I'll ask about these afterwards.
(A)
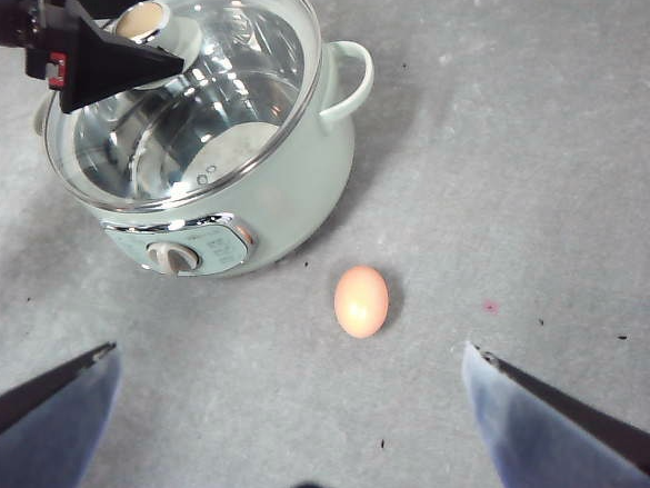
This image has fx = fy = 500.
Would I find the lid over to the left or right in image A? left
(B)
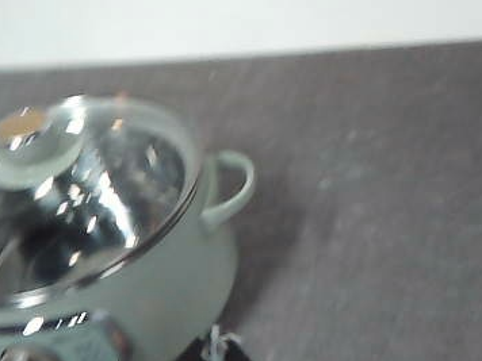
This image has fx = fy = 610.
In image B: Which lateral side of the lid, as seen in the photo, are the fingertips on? right
